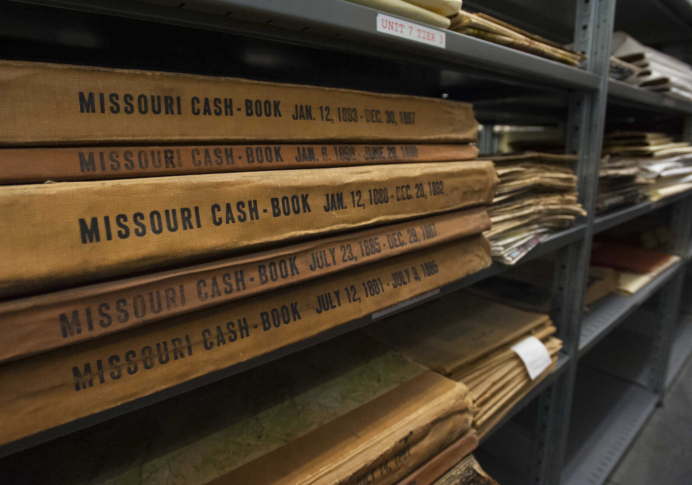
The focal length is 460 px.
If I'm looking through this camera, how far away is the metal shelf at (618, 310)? In camera coordinates, the metal shelf at (618, 310) has a depth of 161.7 centimeters.
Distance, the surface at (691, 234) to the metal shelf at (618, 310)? distance from the surface at (691, 234) to the metal shelf at (618, 310) is roughly 107.7 centimeters
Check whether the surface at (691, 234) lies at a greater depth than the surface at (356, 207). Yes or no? yes
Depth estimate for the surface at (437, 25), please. The camera depth at the surface at (437, 25) is 81.2 centimeters.
